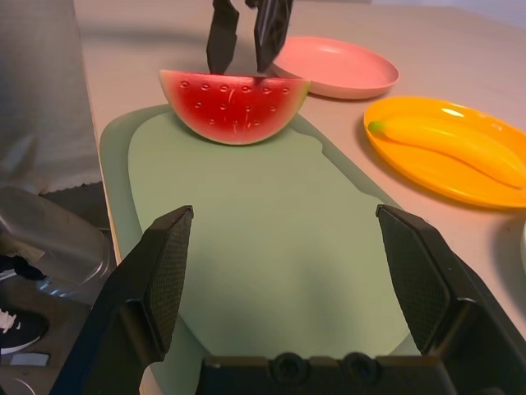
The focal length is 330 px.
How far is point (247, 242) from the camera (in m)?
0.234
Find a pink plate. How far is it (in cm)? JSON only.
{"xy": [342, 70], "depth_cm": 46.9}
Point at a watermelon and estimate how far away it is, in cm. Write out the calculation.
Position in the image: (234, 110)
Opposite edges: (171, 105), (294, 113)
Apparent size = √((294 - 171)² + (113 - 105)²) = 123 px
True size ≈ 11.5 cm
Depth = focal length × true size / apparent size = 330 × 11.5 / 123 = 30.9 cm
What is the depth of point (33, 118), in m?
1.040
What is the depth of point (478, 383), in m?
0.074
